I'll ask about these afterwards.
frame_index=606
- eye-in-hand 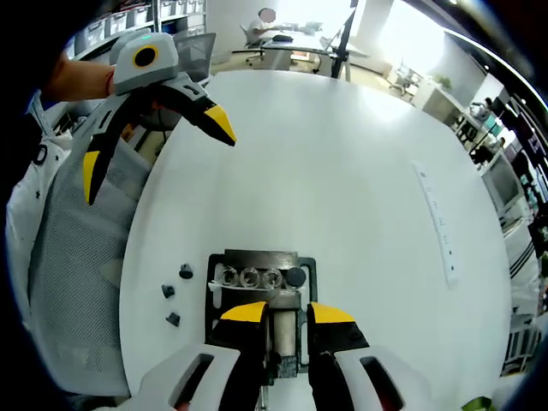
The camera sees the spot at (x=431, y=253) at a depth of 10 in.
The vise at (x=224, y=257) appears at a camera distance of 7 in.
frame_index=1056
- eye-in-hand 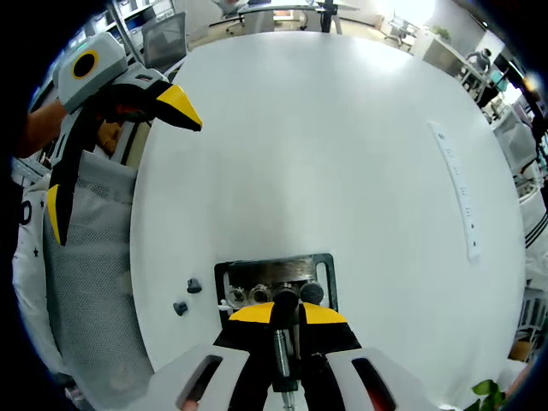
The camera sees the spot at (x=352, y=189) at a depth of 9 in.
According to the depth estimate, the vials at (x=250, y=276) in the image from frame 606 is 7 in from the camera.
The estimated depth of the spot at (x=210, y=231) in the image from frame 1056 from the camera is 8 in.
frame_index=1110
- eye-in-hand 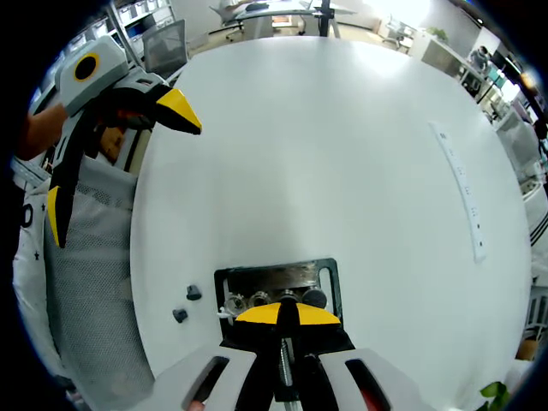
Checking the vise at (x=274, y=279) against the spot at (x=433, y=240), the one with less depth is the vise at (x=274, y=279).
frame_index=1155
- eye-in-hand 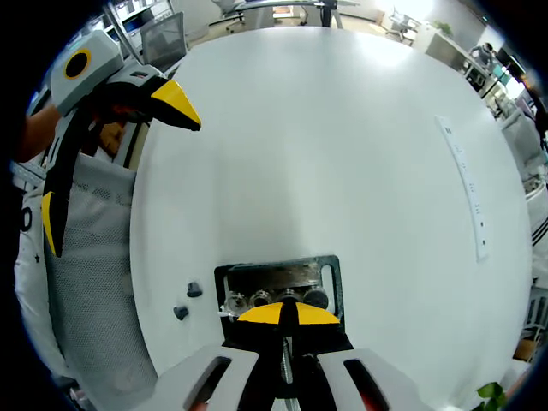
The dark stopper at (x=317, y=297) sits 5 in from the camera.
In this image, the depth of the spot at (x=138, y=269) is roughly 8 in.
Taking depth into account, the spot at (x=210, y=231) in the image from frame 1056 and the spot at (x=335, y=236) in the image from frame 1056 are 6 in apart.
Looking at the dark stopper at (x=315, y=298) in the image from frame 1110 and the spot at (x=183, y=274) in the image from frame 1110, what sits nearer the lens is the dark stopper at (x=315, y=298) in the image from frame 1110.
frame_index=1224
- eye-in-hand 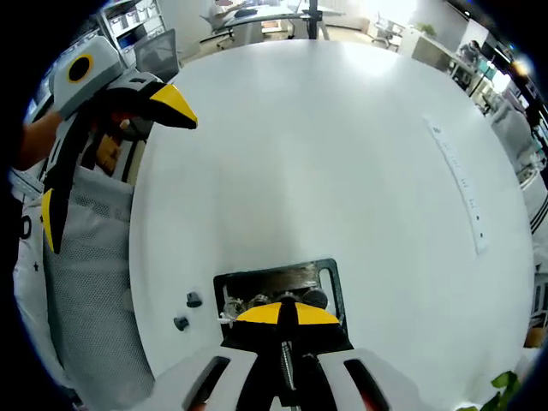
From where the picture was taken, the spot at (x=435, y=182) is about 8 in away.
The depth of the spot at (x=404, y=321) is 6 in.
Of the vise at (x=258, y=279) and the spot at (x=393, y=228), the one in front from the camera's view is the vise at (x=258, y=279).
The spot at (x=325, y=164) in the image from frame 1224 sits 9 in from the camera.
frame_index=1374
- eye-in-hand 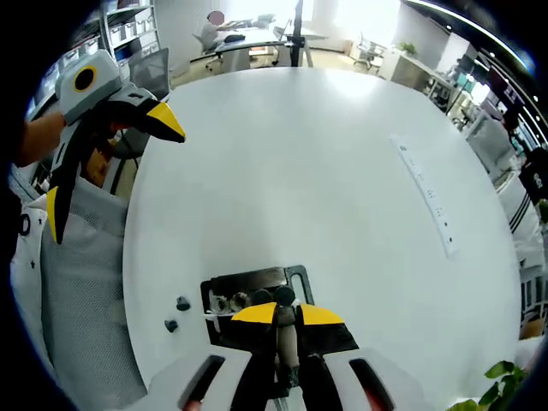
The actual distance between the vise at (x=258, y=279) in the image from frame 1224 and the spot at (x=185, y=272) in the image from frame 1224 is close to 4 in.
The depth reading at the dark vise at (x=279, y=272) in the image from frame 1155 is 6 in.
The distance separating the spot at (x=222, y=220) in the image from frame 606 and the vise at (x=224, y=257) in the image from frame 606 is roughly 3 in.
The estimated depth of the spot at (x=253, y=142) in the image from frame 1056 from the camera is 9 in.
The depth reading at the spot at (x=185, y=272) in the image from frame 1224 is 8 in.
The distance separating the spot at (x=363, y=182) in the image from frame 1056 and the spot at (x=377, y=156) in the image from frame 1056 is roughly 2 in.
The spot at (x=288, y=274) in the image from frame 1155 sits 6 in from the camera.
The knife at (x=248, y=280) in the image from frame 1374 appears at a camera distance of 7 in.
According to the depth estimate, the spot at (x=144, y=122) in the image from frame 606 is 33 in from the camera.
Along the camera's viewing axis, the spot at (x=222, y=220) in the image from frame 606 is 10 in out.
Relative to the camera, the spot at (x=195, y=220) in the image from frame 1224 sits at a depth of 8 in.
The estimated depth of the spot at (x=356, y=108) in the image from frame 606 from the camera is 17 in.
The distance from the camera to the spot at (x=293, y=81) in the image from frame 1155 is 10 in.
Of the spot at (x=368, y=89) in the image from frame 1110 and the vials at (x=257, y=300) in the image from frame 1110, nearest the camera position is the vials at (x=257, y=300) in the image from frame 1110.
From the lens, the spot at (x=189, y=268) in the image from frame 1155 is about 8 in away.
